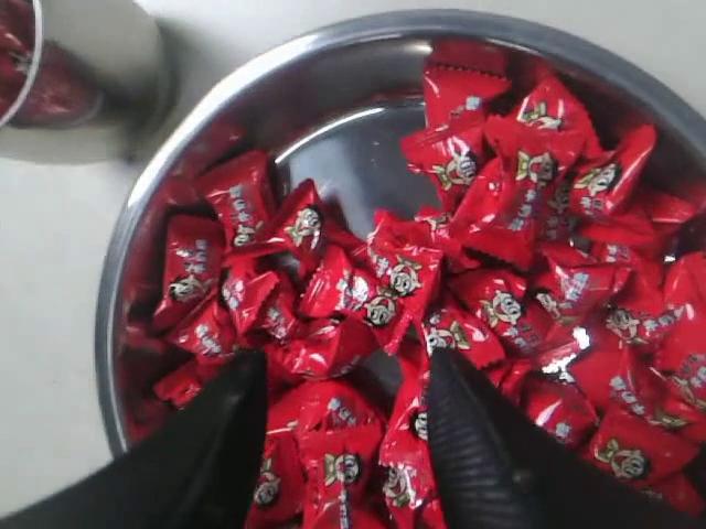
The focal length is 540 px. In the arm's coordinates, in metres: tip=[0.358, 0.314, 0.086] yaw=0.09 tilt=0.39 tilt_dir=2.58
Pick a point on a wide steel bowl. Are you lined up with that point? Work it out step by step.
Wide steel bowl: at (329, 99)
Going straight down, the gripper lands at: (414, 306)
Offset right in the picture ≈ -0.036 m
Offset up in the picture ≈ 0.073 m
Picture right, in the arm's axes = (cos(yaw), sin(yaw)) = (cos(0.09), sin(0.09)) = (0.996, 0.090)
Picture up, in the arm's axes = (-sin(yaw), cos(yaw)) = (-0.090, 0.996)
Move = offset right * picture right + offset up * picture up = -0.036 * (0.996, 0.090) + 0.073 * (-0.090, 0.996) = (-0.042, 0.069) m
New position = tip + move = (0.358, 0.314) + (-0.042, 0.069) = (0.316, 0.383) m
Distance to move = sqrt((-0.042)^2 + 0.069^2) = 0.081 m
Lined up (within 0.02 m)? 0.081 >= 0.02, so no
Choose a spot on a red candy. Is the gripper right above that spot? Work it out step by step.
Red candy: at (194, 237)
Going straight down, the gripper lands at: (414, 306)
Offset right in the picture ≈ -0.088 m
Offset up in the picture ≈ 0.020 m
Picture right, in the arm's axes = (cos(yaw), sin(yaw)) = (cos(0.09), sin(0.09)) = (0.996, 0.090)
Picture up, in the arm's axes = (-sin(yaw), cos(yaw)) = (-0.090, 0.996)
Move = offset right * picture right + offset up * picture up = -0.088 * (0.996, 0.090) + 0.020 * (-0.090, 0.996) = (-0.089, 0.012) m
New position = tip + move = (0.358, 0.314) + (-0.089, 0.012) = (0.269, 0.326) m
Distance to move = sqrt((-0.089)^2 + 0.012^2) = 0.090 m
Lined up (within 0.02 m)? 0.090 >= 0.02, so no
